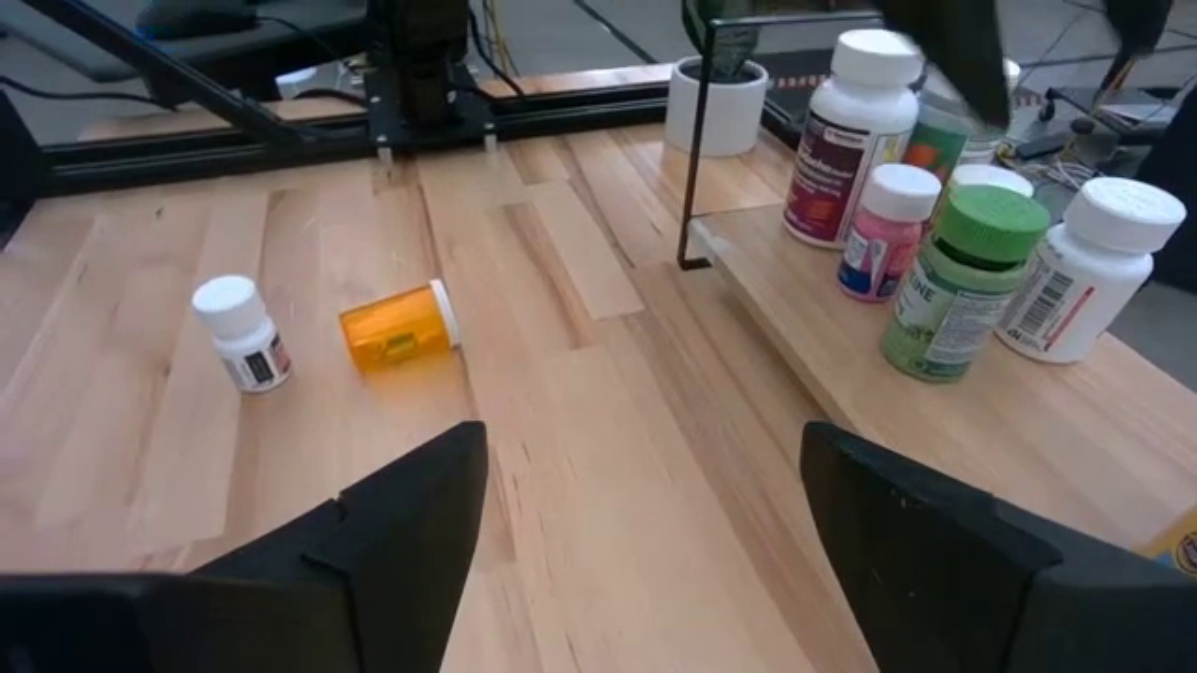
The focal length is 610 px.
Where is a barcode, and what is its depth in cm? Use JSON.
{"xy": [1068, 296], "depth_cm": 31.8}
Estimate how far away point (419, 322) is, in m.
0.385
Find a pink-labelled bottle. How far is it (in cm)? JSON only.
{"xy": [881, 232], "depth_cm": 35.2}
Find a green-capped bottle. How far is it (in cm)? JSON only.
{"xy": [964, 277], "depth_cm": 29.2}
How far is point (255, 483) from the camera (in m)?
0.327
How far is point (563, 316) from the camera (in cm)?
43.8
